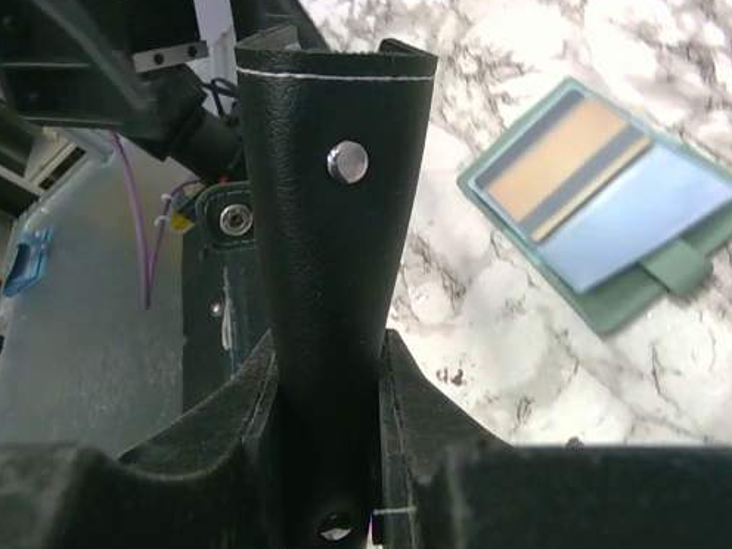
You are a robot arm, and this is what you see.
How far away does the surface at (335, 465) sit from the point where this was shot? Roughly is fine.
11 cm, roughly.
Can you measure the surface at (548, 53) to the surface at (335, 465)? Roughly is fine.
approx 39 cm
What distance separates the surface at (257, 45) from the camera? Roughly is fine.
It's about 9 cm away.
From the surface at (421, 343), how far is the surface at (459, 16)? Roughly is fine.
I get 30 cm.
How far does the surface at (548, 53) lie from the point of view of this shot? Roughly is fine.
Approximately 42 cm.
Need the closer of the surface at (459, 16) and the surface at (251, 55) to the camera.
The surface at (251, 55), by the look of it.
dist the surface at (257, 45) to the surface at (171, 89)? Roughly is fine.
Approximately 44 cm.
Looking at this photo, is the surface at (171, 89) farther from the camera than the surface at (421, 343)? (yes/no)
Yes
